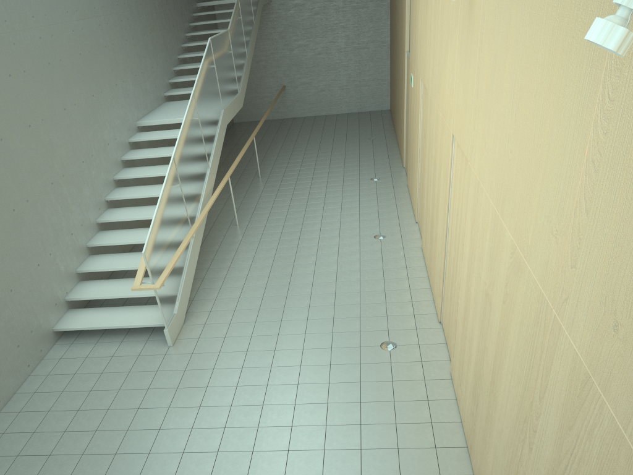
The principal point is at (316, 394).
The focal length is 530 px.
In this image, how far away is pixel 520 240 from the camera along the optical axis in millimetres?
2776

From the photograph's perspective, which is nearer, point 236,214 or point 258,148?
point 236,214

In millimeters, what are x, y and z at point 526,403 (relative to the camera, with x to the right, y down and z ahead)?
(1104, 46, 2754)

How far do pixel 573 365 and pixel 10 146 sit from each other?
6335mm

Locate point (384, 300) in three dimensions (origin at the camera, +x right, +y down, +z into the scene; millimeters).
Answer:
(863, -1185, 6633)

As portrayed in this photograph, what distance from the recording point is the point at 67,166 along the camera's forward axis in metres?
6.92

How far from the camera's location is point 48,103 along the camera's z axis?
6.55 meters

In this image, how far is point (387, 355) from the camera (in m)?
5.70

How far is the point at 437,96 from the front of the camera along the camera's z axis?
5646mm

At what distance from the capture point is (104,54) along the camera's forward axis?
800 centimetres

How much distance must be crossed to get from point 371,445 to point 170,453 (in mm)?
1828

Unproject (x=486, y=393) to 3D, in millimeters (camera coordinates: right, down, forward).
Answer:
(1201, -8, 3703)

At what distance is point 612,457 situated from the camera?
179 centimetres

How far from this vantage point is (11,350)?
5.73m

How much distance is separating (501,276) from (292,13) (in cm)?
1463

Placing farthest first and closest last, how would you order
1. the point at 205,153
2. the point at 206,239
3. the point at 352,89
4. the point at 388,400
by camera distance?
the point at 352,89 > the point at 206,239 > the point at 205,153 > the point at 388,400

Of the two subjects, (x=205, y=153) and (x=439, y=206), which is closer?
(x=439, y=206)

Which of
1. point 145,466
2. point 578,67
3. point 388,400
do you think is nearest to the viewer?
point 578,67

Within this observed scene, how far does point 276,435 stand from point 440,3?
462cm

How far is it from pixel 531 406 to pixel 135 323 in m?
5.07

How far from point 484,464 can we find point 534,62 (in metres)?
2.49

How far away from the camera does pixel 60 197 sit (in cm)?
675

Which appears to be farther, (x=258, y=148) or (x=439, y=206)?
(x=258, y=148)
